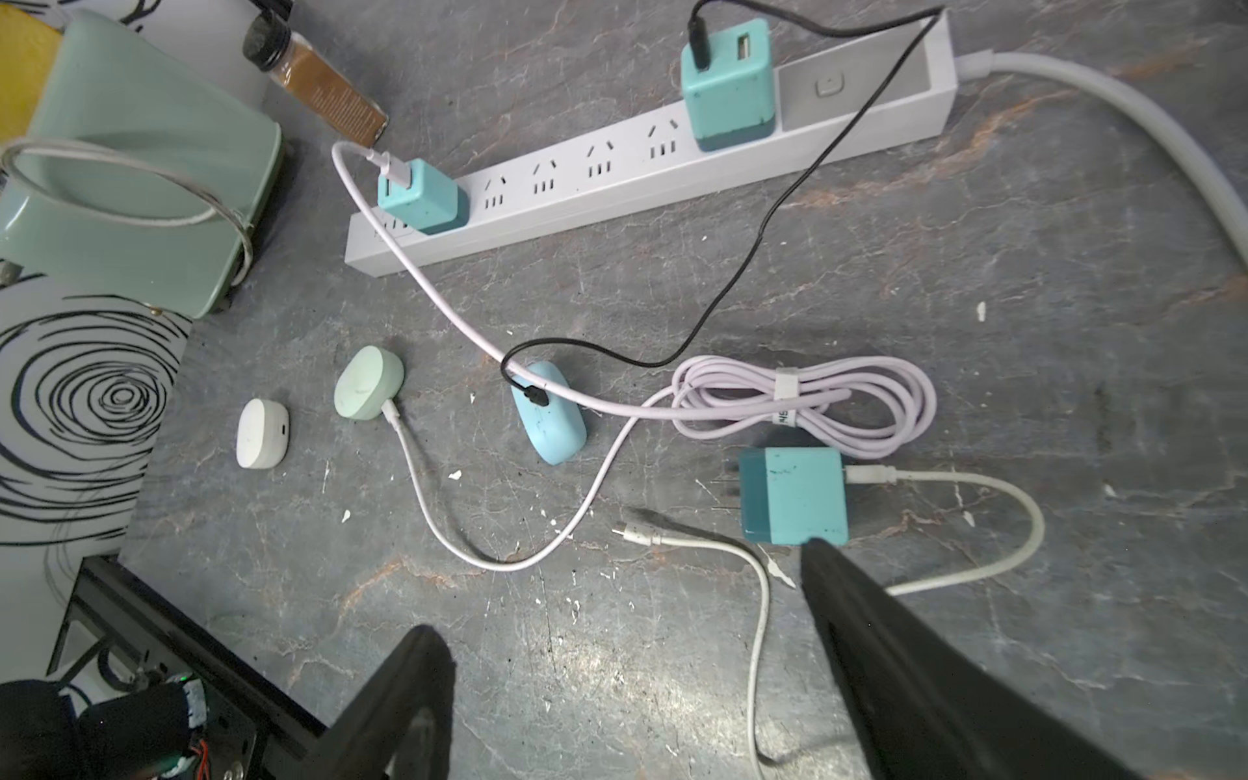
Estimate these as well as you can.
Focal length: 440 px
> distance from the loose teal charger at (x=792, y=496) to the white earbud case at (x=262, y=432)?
About 44.4 cm.
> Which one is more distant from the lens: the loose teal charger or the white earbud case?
The white earbud case.
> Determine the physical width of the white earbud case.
About 4.9 cm.
